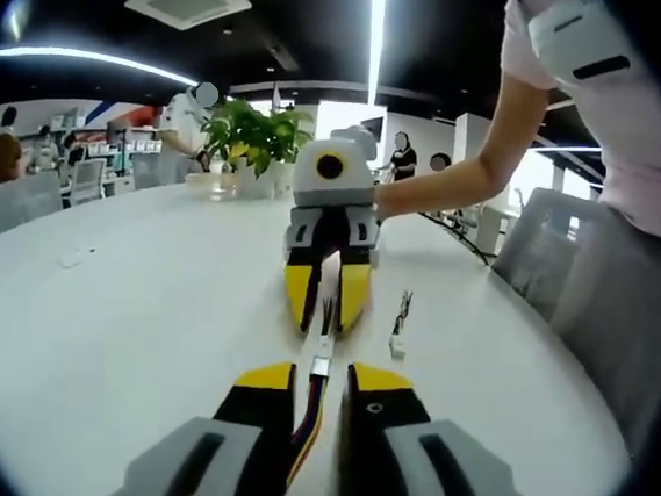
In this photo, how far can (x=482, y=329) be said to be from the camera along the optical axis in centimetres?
18.2

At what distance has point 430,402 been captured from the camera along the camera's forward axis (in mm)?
112

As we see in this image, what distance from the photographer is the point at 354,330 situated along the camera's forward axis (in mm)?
176

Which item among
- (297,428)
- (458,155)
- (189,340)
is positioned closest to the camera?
(297,428)

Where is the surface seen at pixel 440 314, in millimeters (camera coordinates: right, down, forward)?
(103, 61, 206)

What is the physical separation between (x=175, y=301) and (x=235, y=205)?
471 millimetres

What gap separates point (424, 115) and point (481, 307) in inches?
243.54

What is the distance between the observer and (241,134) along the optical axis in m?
0.630

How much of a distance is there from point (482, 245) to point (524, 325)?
3.861 metres

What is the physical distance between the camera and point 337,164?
207 millimetres

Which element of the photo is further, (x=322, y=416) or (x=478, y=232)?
(x=478, y=232)

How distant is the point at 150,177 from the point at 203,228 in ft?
7.544

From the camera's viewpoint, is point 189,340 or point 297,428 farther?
point 189,340

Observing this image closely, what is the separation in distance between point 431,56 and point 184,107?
3.700 metres

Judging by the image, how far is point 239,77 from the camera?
423.7cm

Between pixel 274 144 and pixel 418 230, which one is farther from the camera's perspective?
pixel 274 144

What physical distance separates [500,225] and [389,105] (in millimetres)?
3738

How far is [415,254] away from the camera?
1.210 ft

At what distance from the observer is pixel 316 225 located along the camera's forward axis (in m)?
0.218

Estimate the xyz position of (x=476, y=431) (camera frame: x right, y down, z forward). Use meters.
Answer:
(0.080, 0.099, 0.086)

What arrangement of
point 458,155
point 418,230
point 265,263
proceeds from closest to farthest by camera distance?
point 265,263
point 418,230
point 458,155

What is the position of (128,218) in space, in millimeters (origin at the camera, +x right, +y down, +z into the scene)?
(-440, -65, 397)

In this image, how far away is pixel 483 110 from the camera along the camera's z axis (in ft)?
12.643
